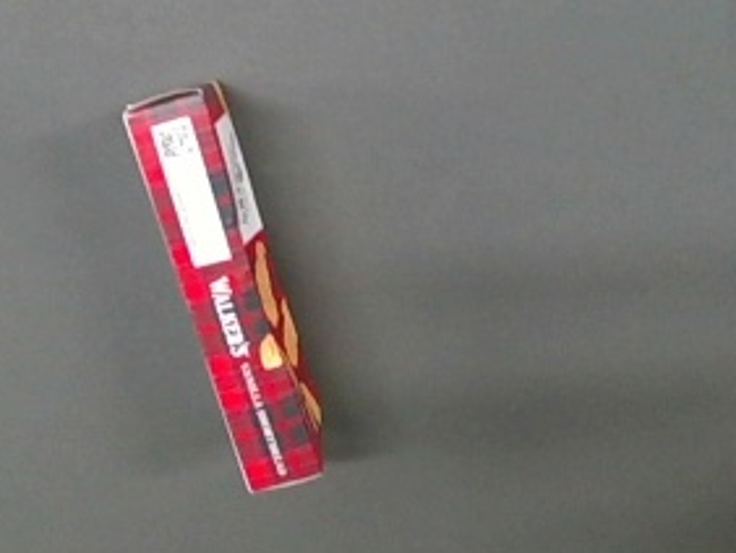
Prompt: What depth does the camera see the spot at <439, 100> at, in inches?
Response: 23.1in

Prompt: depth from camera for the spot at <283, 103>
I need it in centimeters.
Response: 58.6cm

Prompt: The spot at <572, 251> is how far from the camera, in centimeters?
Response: 61.3cm

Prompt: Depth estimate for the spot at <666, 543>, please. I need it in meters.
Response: 0.664m

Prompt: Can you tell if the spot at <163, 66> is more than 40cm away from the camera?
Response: Yep

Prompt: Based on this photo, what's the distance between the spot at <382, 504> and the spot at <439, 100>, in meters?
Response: 0.258m

